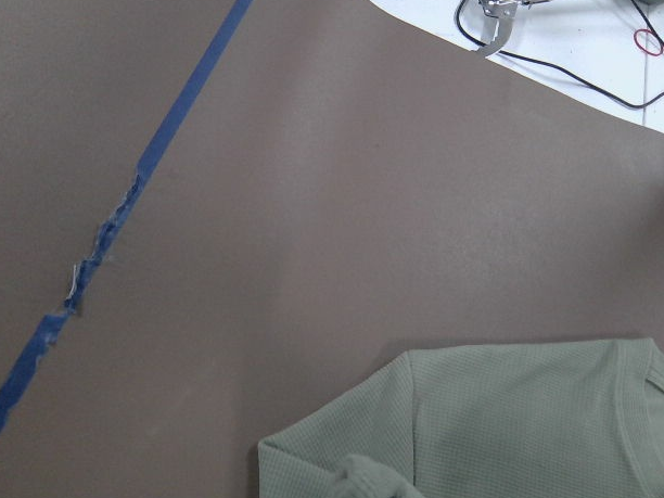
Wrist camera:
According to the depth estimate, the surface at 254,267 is 279 mm from the camera.
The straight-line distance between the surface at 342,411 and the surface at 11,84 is 259 mm.
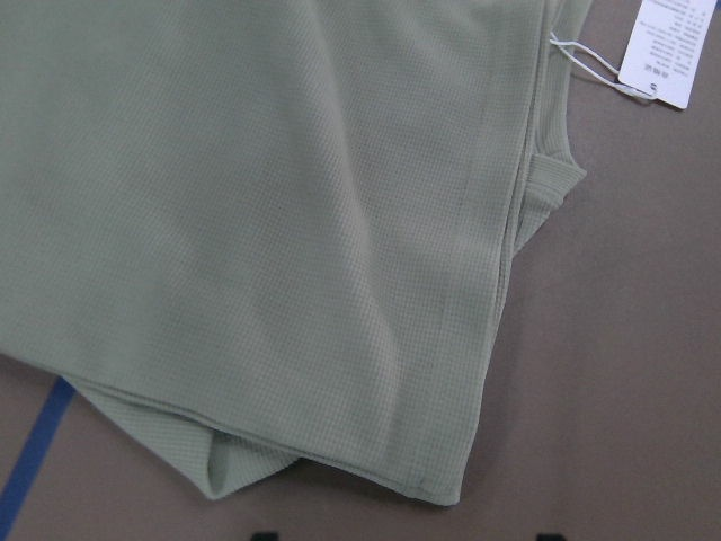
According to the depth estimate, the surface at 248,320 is 222 mm from the camera.
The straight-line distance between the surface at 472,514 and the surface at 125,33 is 282 mm.
